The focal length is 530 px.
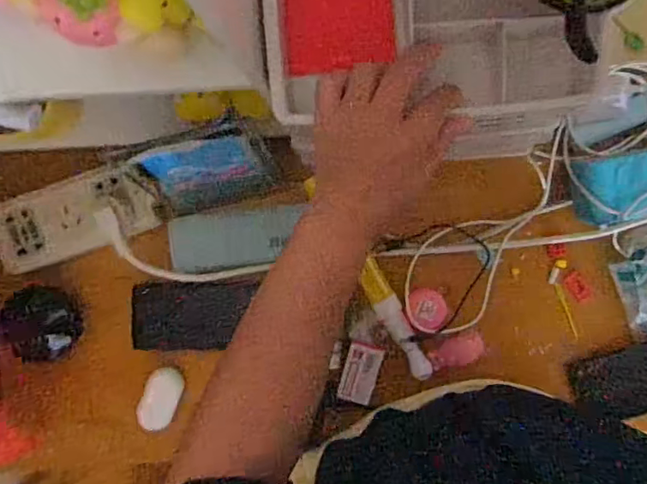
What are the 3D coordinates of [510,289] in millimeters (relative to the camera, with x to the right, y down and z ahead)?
(217, 55, 594)

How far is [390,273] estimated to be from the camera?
0.588 m

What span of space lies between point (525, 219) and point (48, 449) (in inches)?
28.07

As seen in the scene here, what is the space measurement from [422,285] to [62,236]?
0.395m

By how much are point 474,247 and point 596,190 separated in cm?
14.0

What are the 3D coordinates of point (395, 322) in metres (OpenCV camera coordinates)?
(0.082, 0.089, 0.582)

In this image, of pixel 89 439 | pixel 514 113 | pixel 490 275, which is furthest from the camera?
pixel 89 439

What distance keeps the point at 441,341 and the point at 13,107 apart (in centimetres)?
45.8

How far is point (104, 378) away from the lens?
0.857 metres

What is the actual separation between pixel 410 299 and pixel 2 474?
57.8cm

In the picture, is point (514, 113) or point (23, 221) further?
point (23, 221)

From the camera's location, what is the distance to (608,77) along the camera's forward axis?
523 millimetres

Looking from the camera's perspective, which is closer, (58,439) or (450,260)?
(450,260)

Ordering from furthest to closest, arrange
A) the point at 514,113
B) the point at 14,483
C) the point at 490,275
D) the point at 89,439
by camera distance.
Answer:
the point at 89,439
the point at 14,483
the point at 490,275
the point at 514,113

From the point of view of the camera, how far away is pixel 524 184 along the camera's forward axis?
2.041 feet

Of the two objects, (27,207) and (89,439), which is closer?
(27,207)

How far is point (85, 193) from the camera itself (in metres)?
0.612

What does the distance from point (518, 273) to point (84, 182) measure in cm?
48.9

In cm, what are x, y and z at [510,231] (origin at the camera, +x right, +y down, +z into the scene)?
(20.8, -1.1, 57.0)

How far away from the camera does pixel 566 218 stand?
61.9cm

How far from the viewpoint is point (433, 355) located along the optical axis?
1.916 ft

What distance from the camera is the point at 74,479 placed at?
80.6cm

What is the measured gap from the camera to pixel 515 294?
0.594 meters
